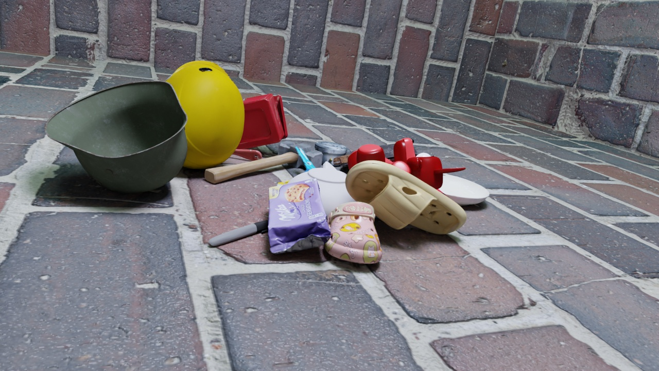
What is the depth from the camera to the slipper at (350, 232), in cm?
79.9
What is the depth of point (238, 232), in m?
0.76
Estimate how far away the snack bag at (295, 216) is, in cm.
79.9
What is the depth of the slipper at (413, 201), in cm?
85.1
